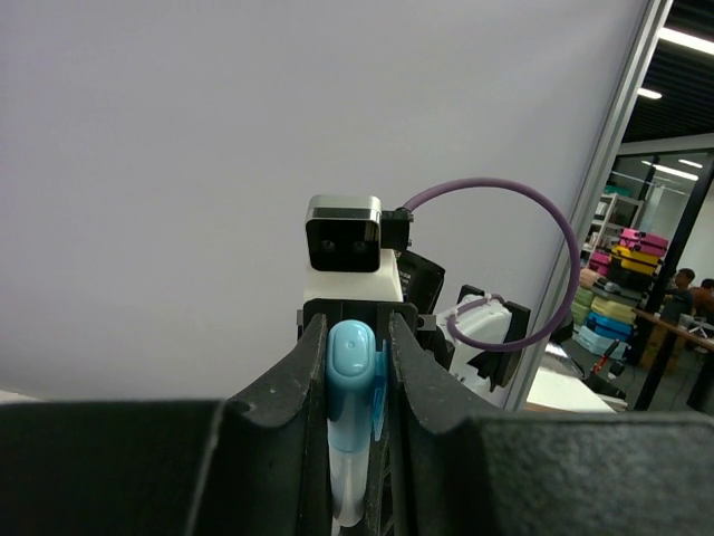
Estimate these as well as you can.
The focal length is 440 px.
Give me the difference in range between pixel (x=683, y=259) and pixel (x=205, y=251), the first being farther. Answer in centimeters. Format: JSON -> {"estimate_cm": 354.6}
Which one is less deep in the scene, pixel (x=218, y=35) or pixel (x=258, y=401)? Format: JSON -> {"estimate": "pixel (x=258, y=401)"}
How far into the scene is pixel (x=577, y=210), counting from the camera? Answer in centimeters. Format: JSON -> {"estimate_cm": 73.2}
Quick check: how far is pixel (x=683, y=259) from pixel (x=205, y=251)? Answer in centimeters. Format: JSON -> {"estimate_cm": 495.3}
